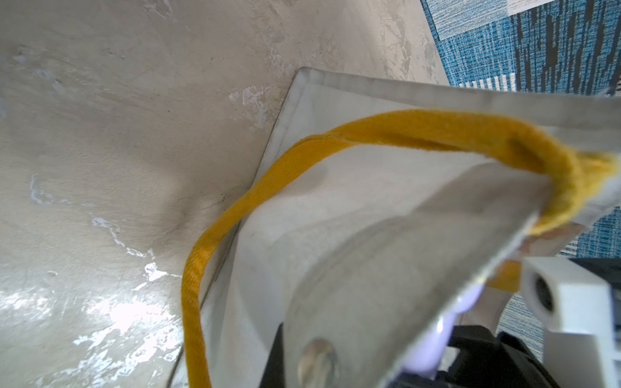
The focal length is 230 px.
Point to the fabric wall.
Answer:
(368, 217)

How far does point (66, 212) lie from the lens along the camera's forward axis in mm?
136

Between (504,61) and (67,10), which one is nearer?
(67,10)

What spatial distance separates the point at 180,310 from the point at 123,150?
5.13 inches

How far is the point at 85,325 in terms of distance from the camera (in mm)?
152

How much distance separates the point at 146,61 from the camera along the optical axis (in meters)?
0.152

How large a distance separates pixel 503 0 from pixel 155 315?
2.195 feet

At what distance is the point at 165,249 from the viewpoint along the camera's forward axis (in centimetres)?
17.8

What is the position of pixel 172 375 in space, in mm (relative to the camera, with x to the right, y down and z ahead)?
(-121, 149, 198)

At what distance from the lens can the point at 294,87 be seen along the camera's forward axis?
0.776 feet

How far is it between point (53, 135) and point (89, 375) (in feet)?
0.514

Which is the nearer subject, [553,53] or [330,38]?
[330,38]

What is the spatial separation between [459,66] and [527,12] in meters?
0.130

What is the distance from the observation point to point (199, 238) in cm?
18.8

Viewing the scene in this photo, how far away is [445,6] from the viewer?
0.439 metres

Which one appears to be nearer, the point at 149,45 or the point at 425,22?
the point at 149,45

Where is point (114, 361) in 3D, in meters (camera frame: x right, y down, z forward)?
(-0.147, 0.117, 0.167)

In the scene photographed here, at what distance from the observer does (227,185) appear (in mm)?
206
